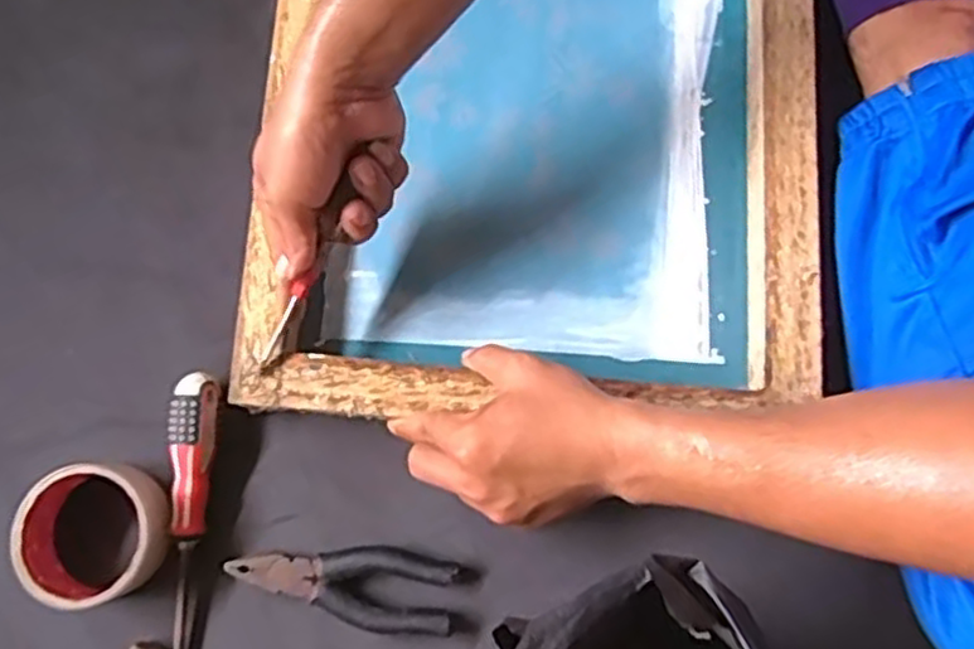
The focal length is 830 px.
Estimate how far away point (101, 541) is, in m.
0.517
